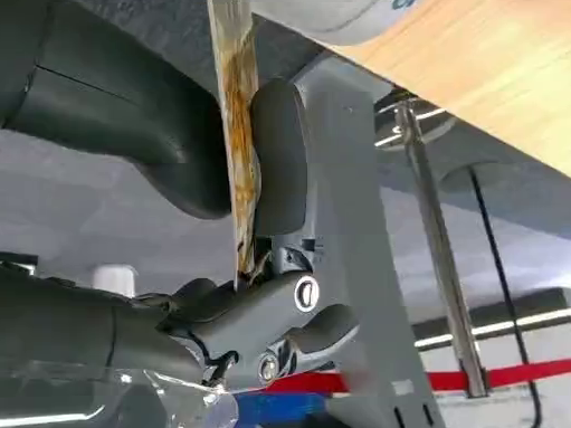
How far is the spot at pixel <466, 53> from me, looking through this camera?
22.7 cm
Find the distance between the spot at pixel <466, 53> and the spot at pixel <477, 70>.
1.7 cm
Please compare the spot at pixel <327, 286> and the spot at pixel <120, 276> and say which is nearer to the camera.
the spot at pixel <327, 286>
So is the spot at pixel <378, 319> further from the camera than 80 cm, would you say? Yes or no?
yes
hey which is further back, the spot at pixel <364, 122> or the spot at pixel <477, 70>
the spot at pixel <364, 122>
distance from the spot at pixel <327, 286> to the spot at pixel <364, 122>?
51.2 cm
